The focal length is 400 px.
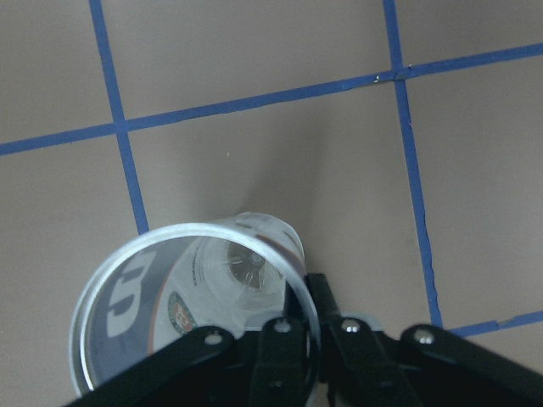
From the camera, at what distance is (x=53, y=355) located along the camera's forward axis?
347mm

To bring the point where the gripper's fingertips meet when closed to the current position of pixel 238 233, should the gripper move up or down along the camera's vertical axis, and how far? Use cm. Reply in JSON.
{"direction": "up", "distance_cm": 2.6}

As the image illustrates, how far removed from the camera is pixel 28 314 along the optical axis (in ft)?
1.129

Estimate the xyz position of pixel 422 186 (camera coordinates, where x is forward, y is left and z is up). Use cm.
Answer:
(34.4, -12.5, 1.3)

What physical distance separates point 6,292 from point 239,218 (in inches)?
8.49

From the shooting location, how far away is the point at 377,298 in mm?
351

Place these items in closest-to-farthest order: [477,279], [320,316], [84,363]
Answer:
[320,316] < [84,363] < [477,279]

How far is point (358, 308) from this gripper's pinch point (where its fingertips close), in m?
0.208

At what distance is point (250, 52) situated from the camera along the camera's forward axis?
0.332 m

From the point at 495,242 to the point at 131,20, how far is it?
0.364 m

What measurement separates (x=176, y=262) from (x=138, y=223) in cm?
12.3

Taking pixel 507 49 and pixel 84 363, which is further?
pixel 507 49

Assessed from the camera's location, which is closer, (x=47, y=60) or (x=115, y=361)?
(x=115, y=361)

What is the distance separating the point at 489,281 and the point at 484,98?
0.525ft

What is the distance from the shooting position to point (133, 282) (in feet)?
0.645

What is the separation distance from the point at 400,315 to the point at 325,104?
7.75 inches

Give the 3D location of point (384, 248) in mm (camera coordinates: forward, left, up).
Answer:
(347, -93, -41)

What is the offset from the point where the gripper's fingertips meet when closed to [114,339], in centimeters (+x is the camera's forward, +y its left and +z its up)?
(1.1, 8.2, -2.1)

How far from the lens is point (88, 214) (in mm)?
339

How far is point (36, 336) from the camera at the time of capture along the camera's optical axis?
1.134 feet

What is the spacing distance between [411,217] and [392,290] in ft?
0.219

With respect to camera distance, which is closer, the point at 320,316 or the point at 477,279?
the point at 320,316

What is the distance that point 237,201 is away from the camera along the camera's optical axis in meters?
0.341

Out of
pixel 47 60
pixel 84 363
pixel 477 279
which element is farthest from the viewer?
pixel 477 279

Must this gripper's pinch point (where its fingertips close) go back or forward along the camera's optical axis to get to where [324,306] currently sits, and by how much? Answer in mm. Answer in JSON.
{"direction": "back", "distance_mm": 20}

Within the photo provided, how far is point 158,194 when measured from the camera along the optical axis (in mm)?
339

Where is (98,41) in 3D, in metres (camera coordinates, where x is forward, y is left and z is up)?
(0.328, 0.149, 0.133)
